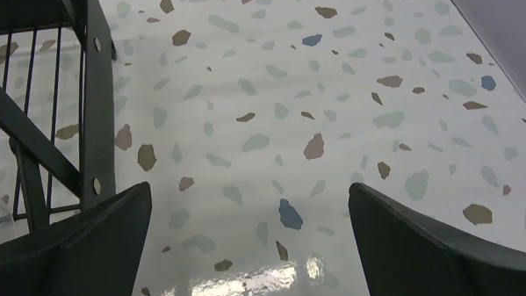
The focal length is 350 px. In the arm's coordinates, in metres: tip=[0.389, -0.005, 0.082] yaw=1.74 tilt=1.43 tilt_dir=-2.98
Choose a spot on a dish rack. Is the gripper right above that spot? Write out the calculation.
Dish rack: at (11, 2)
Spot straight below the gripper: (248, 240)
Gap right in the image ≈ -0.166 m
Gap up in the image ≈ 0.150 m
Image right, in the arm's axes = (cos(yaw), sin(yaw)) = (cos(1.74), sin(1.74)) = (-0.168, 0.986)
Image up, in the arm's axes = (-sin(yaw), cos(yaw)) = (-0.986, -0.168)
Move = gap right × image right + gap up × image up = -0.166 × (-0.168, 0.986) + 0.150 × (-0.986, -0.168) = (-0.120, -0.189) m
New position = tip + move = (0.389, -0.005) + (-0.120, -0.189) = (0.269, -0.194) m
Distance to move = √((-0.120)² + (-0.189)²) = 0.224 m
Lined up (within 0.02 m)? 0.224 ≥ 0.02, so no
